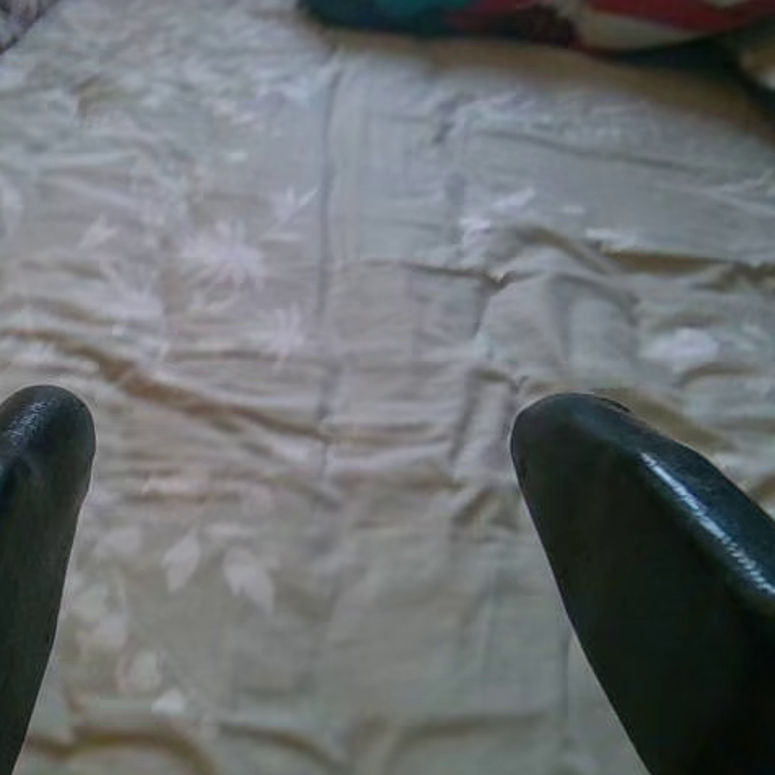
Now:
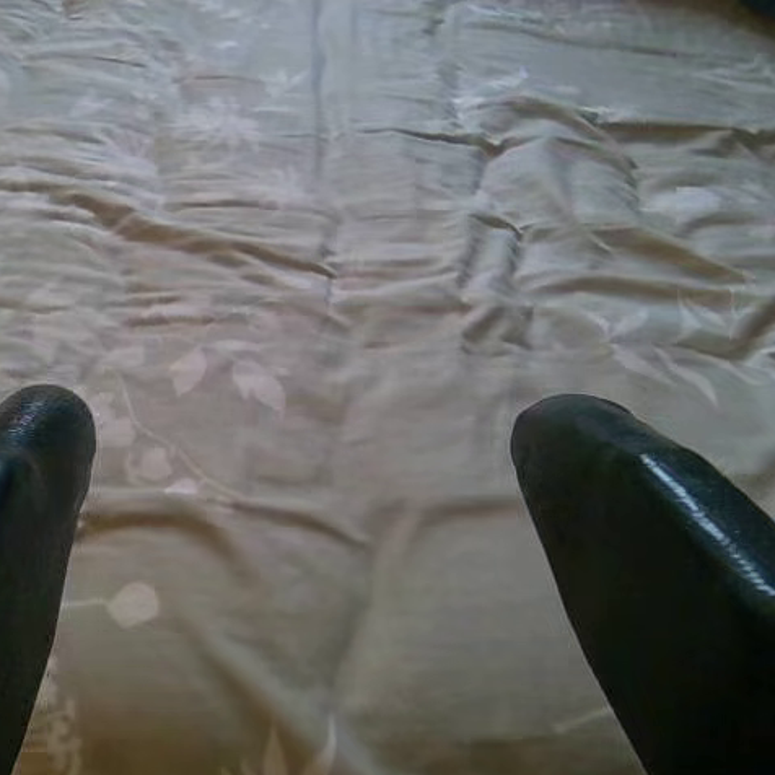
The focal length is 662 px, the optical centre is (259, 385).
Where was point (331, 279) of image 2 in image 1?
[327, 445]
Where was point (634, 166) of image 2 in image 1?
[636, 302]
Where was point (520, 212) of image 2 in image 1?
[518, 359]
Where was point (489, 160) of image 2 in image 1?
[491, 295]
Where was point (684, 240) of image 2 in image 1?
[680, 392]
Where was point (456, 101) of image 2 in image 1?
[462, 223]
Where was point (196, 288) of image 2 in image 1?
[193, 460]
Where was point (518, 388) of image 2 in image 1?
[504, 582]
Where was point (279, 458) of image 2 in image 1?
[265, 665]
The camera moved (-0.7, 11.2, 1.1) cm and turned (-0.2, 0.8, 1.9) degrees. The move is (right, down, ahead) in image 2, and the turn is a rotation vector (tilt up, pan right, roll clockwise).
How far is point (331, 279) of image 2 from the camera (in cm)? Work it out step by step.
In image 1: (327, 445)
Lens distortion: small
With the camera's turn undone = (327, 445) rotated by (0.2, -0.8, -1.9) degrees = (320, 440)
Shift in y = 440 - 279 = 161 px
Pixels from centre = 440 - 385 = 55 px
Depth = (focal length * move down - pixels from centre * move ahead) / shift = (662 * 11.2 - 55 * 1.1) / 161 = (7414.4 - 60.5) / 161 = 7353.9 / 161 = 45.7 cm
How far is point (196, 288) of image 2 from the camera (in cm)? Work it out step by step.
In image 1: (193, 460)
Lens distortion: small
With the camera's turn undone = (193, 460) rotated by (0.2, -0.8, -1.9) degrees = (186, 460)
Shift in y = 460 - 288 = 172 px
Pixels from centre = 460 - 385 = 75 px
Depth = (focal length * move down - pixels from centre * move ahead) / shift = (662 * 11.2 - 75 * 1.1) / 172 = (7414.4 - 82.5) / 172 = 7331.9 / 172 = 42.6 cm
